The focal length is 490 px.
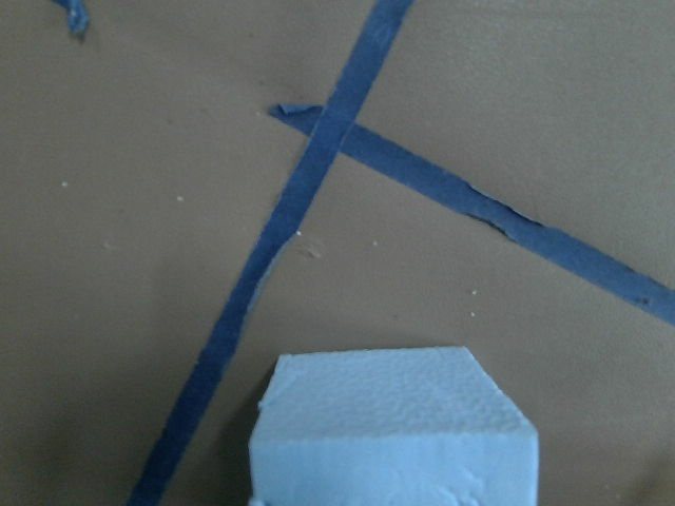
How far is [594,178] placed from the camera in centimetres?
15.1

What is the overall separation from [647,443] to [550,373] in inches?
1.66

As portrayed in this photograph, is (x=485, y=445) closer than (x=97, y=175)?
Yes

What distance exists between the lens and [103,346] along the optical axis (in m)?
0.16

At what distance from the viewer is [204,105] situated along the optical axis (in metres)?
0.15

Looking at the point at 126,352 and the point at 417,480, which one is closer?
the point at 417,480

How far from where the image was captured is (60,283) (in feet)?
0.51

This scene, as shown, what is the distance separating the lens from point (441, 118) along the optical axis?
5.83 inches

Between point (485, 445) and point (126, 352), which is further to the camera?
point (126, 352)

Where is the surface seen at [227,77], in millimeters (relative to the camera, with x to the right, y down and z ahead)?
(-33, -52, 146)

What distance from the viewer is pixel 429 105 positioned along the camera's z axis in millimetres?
148

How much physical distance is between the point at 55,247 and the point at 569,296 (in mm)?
163

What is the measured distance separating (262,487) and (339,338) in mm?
61

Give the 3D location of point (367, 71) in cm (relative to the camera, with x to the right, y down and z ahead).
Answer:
(0.9, -5.4, 14.6)

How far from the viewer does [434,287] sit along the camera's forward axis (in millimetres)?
155

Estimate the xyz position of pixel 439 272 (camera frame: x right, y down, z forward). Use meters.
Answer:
(0.032, 0.007, 0.154)

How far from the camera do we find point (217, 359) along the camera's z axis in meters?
0.16

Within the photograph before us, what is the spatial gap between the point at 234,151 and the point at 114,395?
3.48 inches

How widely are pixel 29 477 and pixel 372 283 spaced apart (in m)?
0.13

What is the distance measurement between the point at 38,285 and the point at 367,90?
0.12 metres

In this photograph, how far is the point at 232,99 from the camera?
147 mm
